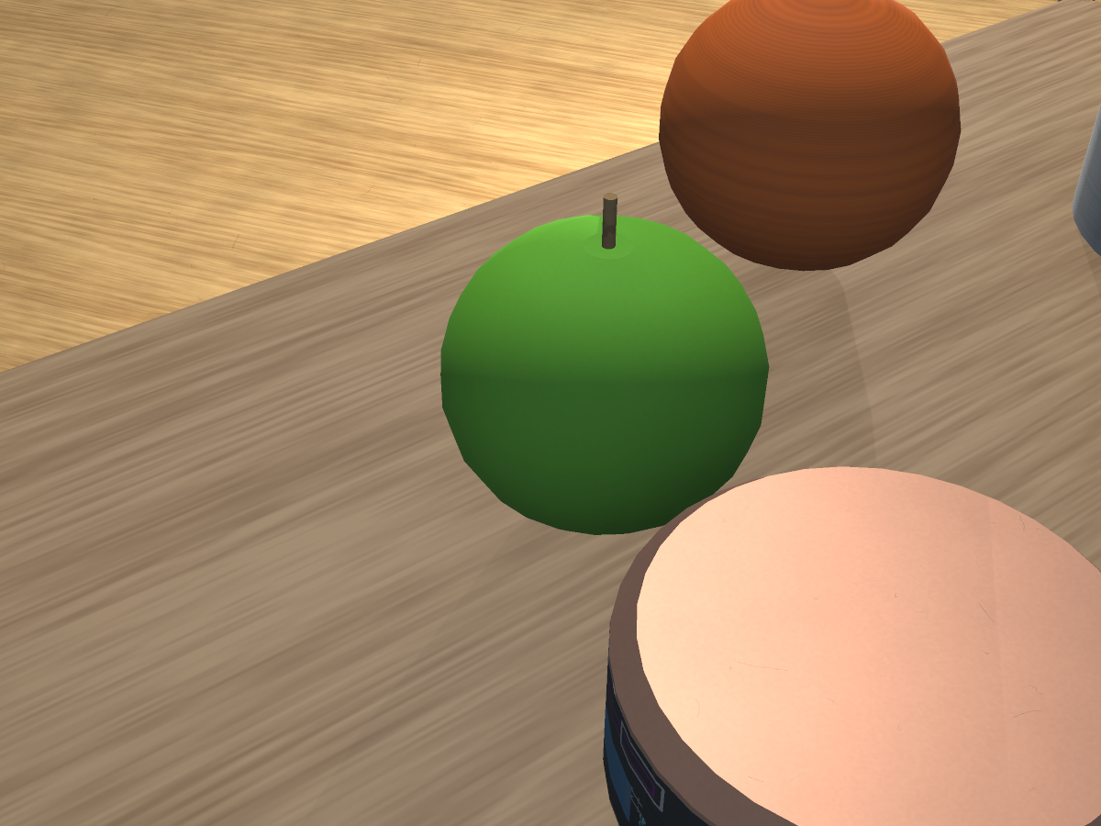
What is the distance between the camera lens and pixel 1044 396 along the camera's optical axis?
1.002ft

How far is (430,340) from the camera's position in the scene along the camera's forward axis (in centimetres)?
32.0

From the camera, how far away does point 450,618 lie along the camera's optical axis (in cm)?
25.1

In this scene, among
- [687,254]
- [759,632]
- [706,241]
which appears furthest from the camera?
[706,241]

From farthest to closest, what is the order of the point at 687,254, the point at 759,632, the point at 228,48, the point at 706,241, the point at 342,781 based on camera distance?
the point at 228,48 > the point at 706,241 > the point at 687,254 > the point at 342,781 > the point at 759,632

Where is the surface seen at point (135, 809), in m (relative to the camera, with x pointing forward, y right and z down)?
(0.218, -0.068, 0.065)

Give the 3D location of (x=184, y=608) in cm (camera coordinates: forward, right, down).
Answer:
(25.3, -6.9, 3.7)

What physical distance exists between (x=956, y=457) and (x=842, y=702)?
0.365 feet

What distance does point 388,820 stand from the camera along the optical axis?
217 millimetres

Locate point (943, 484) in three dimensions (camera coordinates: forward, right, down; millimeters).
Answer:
(229, 67, 12)

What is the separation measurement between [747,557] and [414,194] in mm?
875

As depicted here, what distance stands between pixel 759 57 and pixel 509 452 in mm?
122

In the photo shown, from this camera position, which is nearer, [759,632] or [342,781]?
[759,632]

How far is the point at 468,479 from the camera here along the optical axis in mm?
282

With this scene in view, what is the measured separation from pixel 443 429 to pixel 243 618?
0.066 m

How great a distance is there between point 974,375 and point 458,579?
134 mm

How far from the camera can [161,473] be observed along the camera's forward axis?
0.283 meters

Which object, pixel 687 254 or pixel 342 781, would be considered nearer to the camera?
pixel 342 781

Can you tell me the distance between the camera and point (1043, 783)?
0.182 metres

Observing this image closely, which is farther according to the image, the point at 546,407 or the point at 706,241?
the point at 706,241

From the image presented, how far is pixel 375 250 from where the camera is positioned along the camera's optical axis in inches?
13.86

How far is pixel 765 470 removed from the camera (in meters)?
0.285

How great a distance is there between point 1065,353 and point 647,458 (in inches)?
5.37
